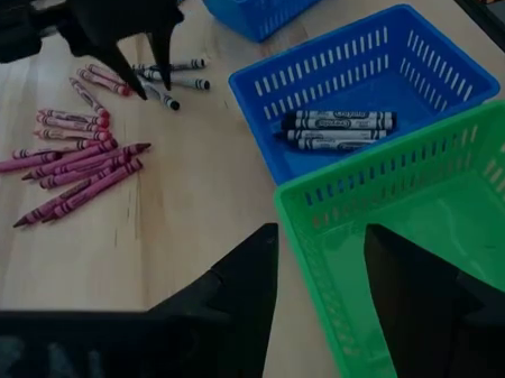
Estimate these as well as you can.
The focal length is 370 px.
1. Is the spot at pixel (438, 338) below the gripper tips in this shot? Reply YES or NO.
YES
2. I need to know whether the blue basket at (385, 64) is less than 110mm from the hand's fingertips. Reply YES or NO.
NO
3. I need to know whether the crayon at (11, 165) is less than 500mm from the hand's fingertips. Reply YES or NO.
YES
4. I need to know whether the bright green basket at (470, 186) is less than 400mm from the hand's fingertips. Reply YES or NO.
YES
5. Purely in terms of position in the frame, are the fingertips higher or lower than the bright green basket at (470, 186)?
lower
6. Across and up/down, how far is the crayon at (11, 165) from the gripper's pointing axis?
left by 275mm, down by 48mm
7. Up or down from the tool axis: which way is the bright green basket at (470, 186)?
down
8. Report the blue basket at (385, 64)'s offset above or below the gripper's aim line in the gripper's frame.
up by 42mm
